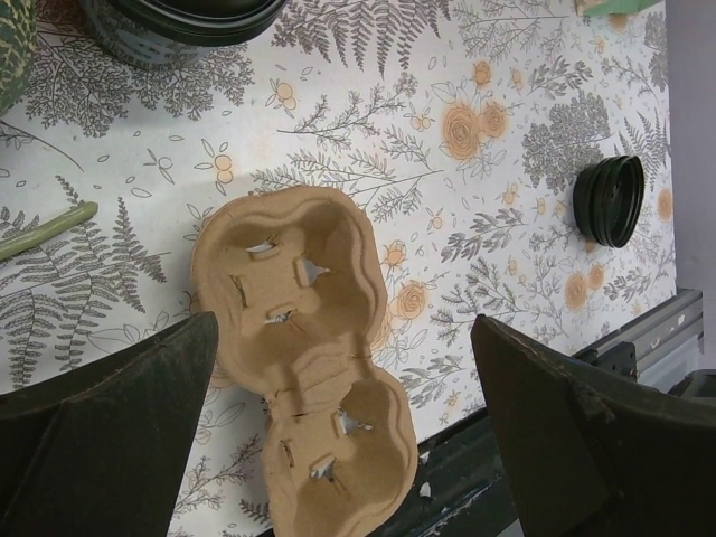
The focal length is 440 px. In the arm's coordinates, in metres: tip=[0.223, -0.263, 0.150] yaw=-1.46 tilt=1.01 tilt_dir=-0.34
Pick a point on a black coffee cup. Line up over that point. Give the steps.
Black coffee cup: pixel (168, 36)
Where the gripper would land: (241, 304)
Gap right in the image ≈ -0.049 m
Gap up in the image ≈ 0.100 m
Image right, in the arm's axes = (cos(yaw), sin(yaw)) = (cos(-1.46), sin(-1.46)) = (0.111, -0.994)
Image up, in the arm's axes = (-sin(yaw), cos(yaw)) = (0.994, 0.111)
Move = gap right × image right + gap up × image up = -0.049 × (0.111, -0.994) + 0.100 × (0.994, 0.111) = (0.094, 0.060) m
Goal = tip + move = (0.223, -0.263) + (0.094, 0.060) = (0.317, -0.203) m
Distance to move = √(0.094² + 0.060²) = 0.112 m
Lined up already (within 0.02 m)? 0.112 ≥ 0.02, so no
